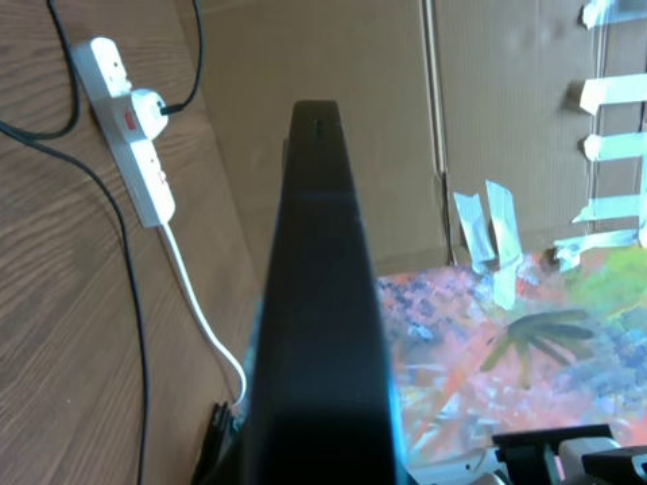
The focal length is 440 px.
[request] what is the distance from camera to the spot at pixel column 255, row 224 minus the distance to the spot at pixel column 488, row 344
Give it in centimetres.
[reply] -14.9
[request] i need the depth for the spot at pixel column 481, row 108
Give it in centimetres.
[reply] 86.0
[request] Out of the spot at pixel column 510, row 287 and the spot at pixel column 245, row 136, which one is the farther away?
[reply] spot at pixel column 510, row 287
